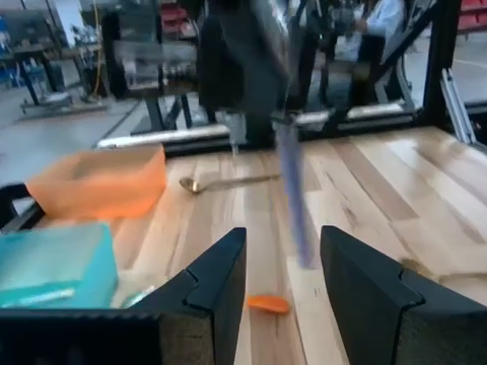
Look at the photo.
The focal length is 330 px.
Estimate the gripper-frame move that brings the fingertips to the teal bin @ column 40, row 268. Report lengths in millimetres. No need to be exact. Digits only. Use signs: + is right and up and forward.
[-258, -159, +218]

